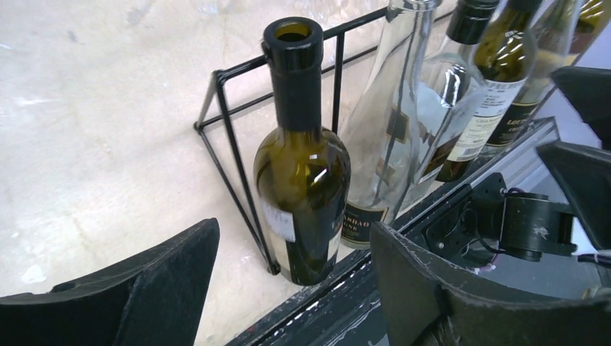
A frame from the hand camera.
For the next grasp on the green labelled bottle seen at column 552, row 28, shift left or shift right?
right
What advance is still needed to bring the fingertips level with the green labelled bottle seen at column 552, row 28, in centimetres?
26.7
